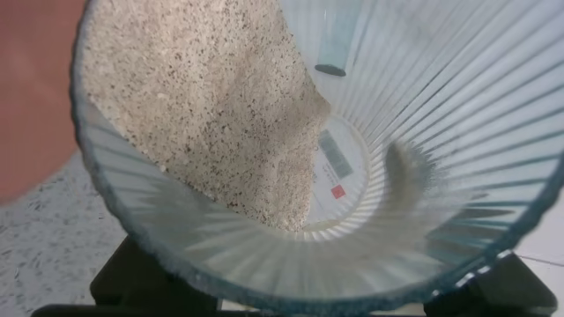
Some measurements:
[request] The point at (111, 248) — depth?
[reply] The point at (111, 248) appears at a camera distance of 24.4 cm.
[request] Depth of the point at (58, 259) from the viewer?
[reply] Measured from the camera, the point at (58, 259) is 19.2 cm away.
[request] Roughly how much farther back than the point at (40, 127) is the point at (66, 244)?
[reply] The point at (66, 244) is more remote from the camera than the point at (40, 127) by 3.5 cm.
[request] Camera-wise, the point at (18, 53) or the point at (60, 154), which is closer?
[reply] Looking at the point at (18, 53) and the point at (60, 154), the camera sits closer to the point at (18, 53).
